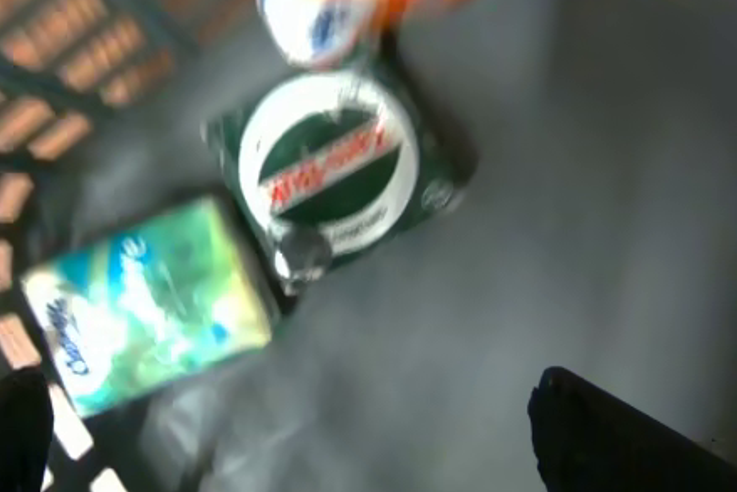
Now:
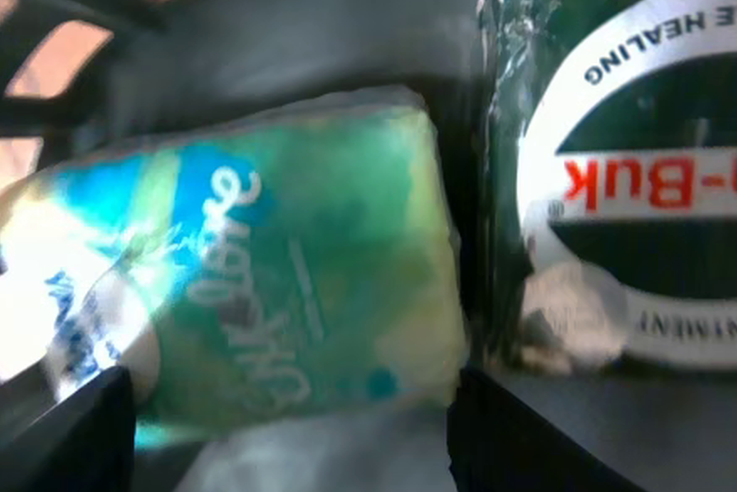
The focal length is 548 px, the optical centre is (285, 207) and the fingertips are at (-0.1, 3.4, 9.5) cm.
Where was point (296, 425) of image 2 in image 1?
[199, 375]
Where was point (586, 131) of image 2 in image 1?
[265, 170]
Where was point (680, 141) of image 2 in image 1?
[302, 157]
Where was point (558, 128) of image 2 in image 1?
[254, 174]
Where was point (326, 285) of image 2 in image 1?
[183, 285]
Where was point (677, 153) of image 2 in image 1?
[304, 162]
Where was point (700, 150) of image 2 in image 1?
[310, 155]
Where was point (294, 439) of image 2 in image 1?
[201, 380]
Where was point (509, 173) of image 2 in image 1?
[244, 201]
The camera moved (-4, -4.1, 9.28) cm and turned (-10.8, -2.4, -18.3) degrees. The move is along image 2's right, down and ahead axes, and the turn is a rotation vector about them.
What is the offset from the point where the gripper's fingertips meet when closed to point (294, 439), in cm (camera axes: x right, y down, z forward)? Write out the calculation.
In image 1: (201, 380)
Lens distortion: small
Without the rotation = (201, 380) rotated by (10.8, 2.4, 18.3) degrees = (195, 243)
Shift in y = 243 − 439 = -196 px
Pixels from centre = 243 − 207 = 36 px
Depth = (focal length × move down − pixels from centre × move ahead) / shift = (548 × (-4.1) − 36 × 9.28) / (-196) = (-2246.8 − 334.08) / (-196) = -2580.88 / (-196) = 13.2 cm
Right of the camera = (x − centre x) × depth / focal length = (294 − 285) × 13.2 / 548 = 0.2 cm
Down from the camera = (y − centre y) × depth / focal length = (439 − 207) × 13.2 / 548 = 5.6 cm
From the fingertips = (right, down, depth) − fingertips = (0.2, 5.6, 13.2) − (-0.1, 3.4, 9.5) = (0.3, 2.2, 3.7) cm
Between the fingers? no
